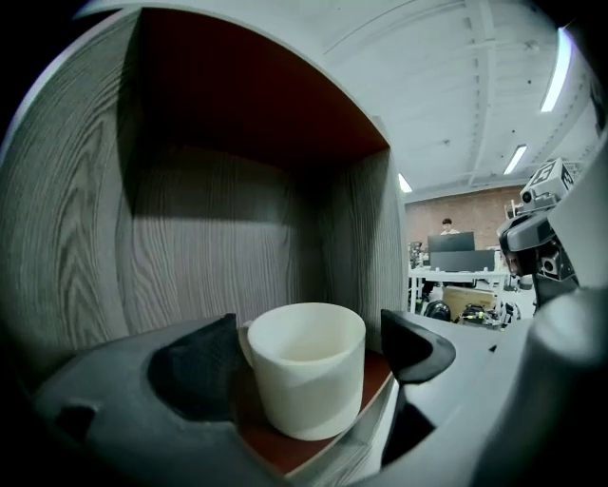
excess range of the surface at x=435, y=270 relative to the surface at x=351, y=189:
128.4 cm
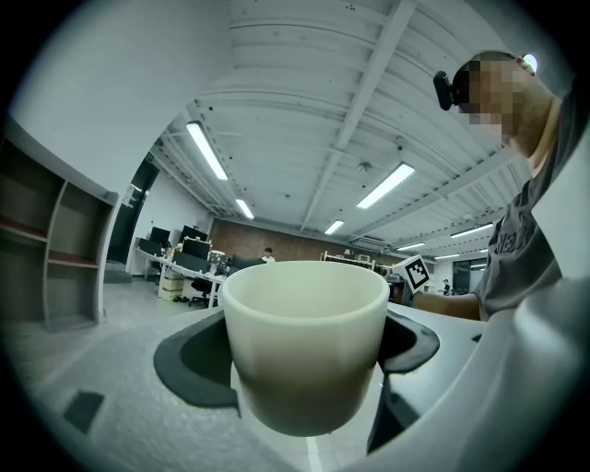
excess range of the surface at x=179, y=251 relative to the surface at x=418, y=176:
50.0 cm
